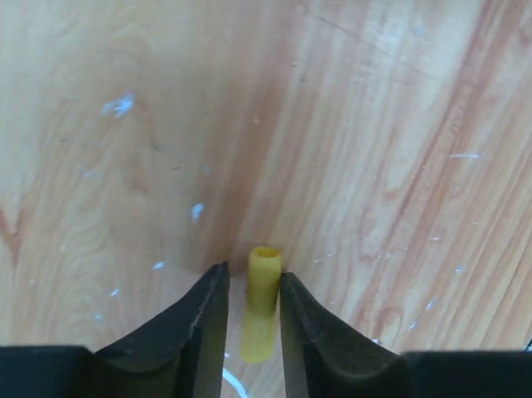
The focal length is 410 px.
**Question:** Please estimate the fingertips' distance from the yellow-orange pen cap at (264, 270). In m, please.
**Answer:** 0.007 m

